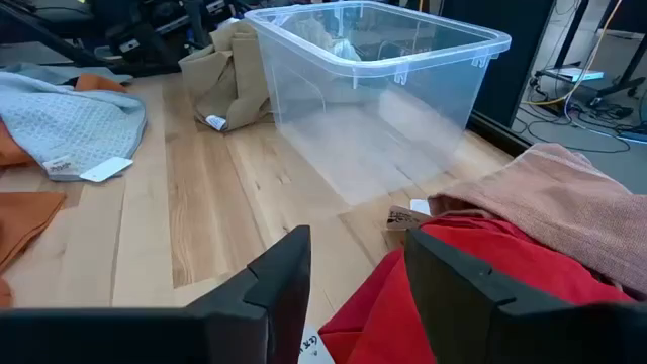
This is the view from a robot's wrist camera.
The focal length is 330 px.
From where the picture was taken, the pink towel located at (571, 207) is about 22.3 cm away.
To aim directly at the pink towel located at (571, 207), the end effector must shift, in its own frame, down.
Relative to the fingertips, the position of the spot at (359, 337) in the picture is lower.
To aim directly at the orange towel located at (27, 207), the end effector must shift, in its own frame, down.
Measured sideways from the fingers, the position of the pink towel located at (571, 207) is 15.7 cm right.
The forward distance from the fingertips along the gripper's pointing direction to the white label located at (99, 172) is 26.1 cm.
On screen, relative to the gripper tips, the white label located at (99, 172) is higher.
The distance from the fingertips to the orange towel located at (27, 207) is 37.3 cm.
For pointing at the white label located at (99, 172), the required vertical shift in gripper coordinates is down.
